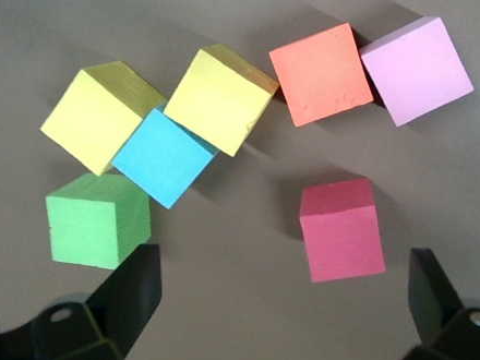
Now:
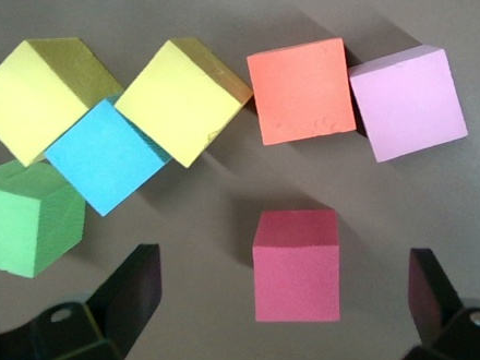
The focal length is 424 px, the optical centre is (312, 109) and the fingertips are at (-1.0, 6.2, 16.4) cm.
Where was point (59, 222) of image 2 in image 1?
[131, 220]
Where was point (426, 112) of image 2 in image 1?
[433, 76]
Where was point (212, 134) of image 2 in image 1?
[250, 124]
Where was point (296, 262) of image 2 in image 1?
[339, 226]
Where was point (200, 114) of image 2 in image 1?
[236, 108]
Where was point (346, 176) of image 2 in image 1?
[372, 144]
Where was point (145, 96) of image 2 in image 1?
[188, 101]
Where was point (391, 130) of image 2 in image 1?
[404, 96]
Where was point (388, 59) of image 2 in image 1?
[394, 34]
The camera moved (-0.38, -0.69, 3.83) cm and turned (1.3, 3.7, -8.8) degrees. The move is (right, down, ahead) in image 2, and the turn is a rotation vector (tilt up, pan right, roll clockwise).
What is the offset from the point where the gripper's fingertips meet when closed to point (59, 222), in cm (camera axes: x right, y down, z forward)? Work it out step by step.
In image 1: (131, 220)
Lens distortion: small, but the parallax is too slight for a reliable depth
Estimated depth ≈ 31.9 cm
Right of the camera ≈ -19.2 cm
Down from the camera ≈ 8.6 cm
Offset = (right, down, depth) − fingertips = (-19.2, 8.6, 31.9) − (-1.0, 6.2, 16.4) = (-18.2, 2.4, 15.5) cm
Would closing now pinch that exact spot? no
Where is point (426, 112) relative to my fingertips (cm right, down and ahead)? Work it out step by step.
In image 1: (433, 76)
Lens distortion: small
Without the rotation = (433, 76) rotated by (-1.3, -3.7, 8.8) degrees = (407, 103)
Shift in x = 407 − 426 = -19 px
Pixels from centre = 407 − 312 = 95 px
Depth = (focal length × move right − pixels from centre × move ahead) ÷ shift = (424 × (-0.38) − 95 × 3.83) ÷ (-19) = (-161.12 − 363.85) ÷ (-19) = -524.97 ÷ (-19) = 27.6 cm
Right of the camera = (x − centre x) × depth ÷ focal length = (426 − 312) × 27.6 ÷ 424 = 7.4 cm
Down from the camera = (y − centre y) × depth ÷ focal length = (112 − 109) × 27.6 ÷ 424 = 0.2 cm
Offset = (right, down, depth) − fingertips = (7.4, 0.2, 27.6) − (-1.0, 6.2, 16.4) = (8.4, -6.0, 11.2) cm
Would closing now pinch that exact spot? no
